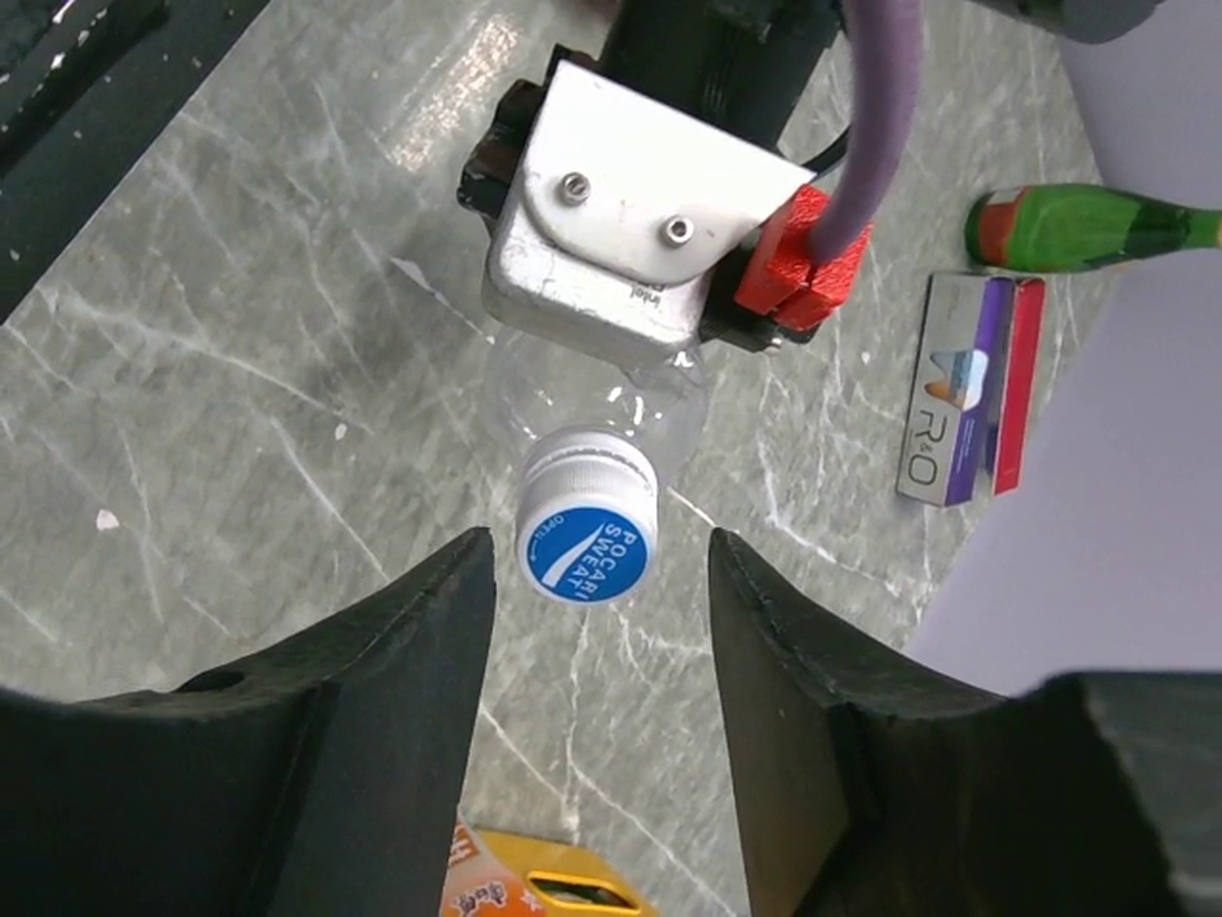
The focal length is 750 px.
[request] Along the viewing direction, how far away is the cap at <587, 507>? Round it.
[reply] ~16 centimetres
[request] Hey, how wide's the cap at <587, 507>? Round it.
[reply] ~3 centimetres
